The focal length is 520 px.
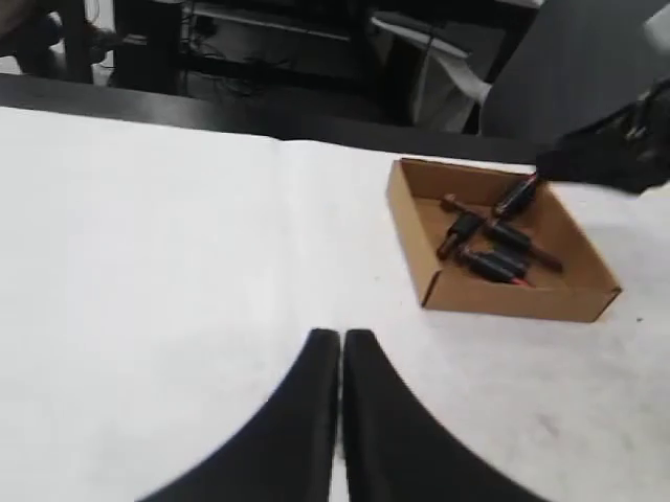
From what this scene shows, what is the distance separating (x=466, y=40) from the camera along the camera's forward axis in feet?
4.182

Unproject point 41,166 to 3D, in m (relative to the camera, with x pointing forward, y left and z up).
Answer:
(0.421, 0.237, 0.050)

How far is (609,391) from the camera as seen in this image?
0.361 m

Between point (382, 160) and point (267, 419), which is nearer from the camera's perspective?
point (267, 419)

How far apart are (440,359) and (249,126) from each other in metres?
0.321

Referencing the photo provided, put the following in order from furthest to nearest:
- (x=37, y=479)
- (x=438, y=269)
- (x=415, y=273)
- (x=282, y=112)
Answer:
(x=282, y=112) > (x=415, y=273) > (x=438, y=269) > (x=37, y=479)

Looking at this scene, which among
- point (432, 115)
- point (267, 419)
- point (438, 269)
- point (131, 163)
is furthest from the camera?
point (432, 115)

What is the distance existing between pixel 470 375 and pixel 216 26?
2394 millimetres

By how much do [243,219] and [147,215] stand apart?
0.242ft

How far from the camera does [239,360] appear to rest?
318 millimetres

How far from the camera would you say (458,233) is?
0.447 meters

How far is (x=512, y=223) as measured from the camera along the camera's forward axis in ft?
1.641

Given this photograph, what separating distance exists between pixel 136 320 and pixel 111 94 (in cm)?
30.6

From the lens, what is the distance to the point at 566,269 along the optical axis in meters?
0.447

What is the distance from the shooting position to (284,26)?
250.0cm

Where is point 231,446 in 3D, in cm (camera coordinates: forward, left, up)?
(7.1, 1.4, -3.0)

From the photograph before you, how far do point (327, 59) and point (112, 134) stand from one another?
6.740 feet

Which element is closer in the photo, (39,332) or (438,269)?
(39,332)

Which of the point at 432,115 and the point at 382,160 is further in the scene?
the point at 432,115

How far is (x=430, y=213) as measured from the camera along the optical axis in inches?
19.13

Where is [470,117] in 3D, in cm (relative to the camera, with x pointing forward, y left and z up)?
(159.3, -41.4, 34.2)

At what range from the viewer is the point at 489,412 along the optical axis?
0.326 m

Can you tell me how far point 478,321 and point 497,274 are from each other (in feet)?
0.182
